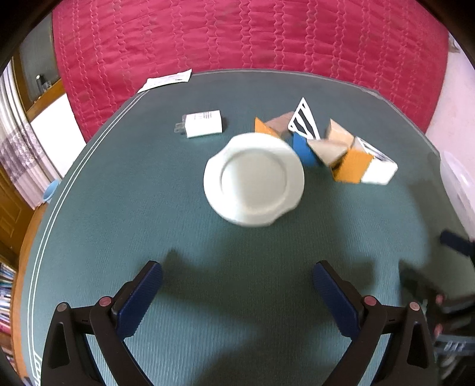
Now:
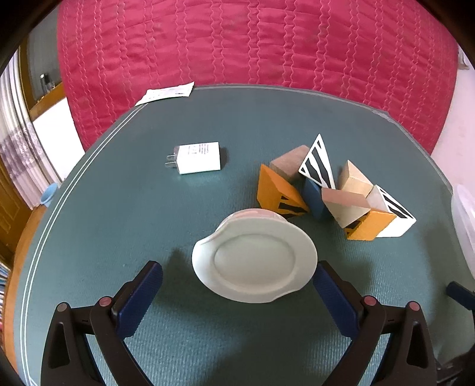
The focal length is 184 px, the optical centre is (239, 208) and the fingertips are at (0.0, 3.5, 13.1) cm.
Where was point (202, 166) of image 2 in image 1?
[207, 130]
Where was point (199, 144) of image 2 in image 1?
[203, 112]
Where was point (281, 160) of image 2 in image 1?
[273, 122]
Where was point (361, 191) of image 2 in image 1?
[343, 142]
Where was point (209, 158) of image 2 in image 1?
[212, 122]
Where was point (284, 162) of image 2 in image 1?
[275, 123]
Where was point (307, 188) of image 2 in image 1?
[295, 140]
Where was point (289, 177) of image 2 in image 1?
[280, 133]
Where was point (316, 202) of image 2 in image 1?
[303, 150]
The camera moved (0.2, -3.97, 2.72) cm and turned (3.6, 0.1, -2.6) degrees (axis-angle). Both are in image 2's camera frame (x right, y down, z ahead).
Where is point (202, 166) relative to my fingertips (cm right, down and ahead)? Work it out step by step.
Match in image 1: (207, 130)
Lens distortion: too large to triangulate
Depth ~ 17.9 cm
Right of the camera ~ -3.7 cm
Down from the camera ~ -4.2 cm
Offset = (right, down, depth) - fingertips = (-3.7, -4.2, 17.9) - (0.0, 3.5, 13.1) = (-3.7, -7.7, 4.8) cm
Between the fingers? no
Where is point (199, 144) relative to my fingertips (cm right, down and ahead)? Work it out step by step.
Match in image 1: (203, 112)
Lens distortion: too large to triangulate
Depth ~ 18.1 cm
Right of the camera ~ -4.2 cm
Down from the camera ~ -6.7 cm
Offset = (right, down, depth) - fingertips = (-4.2, -6.7, 18.1) - (0.0, 3.5, 13.1) = (-4.2, -10.2, 5.0) cm
Between the fingers? no
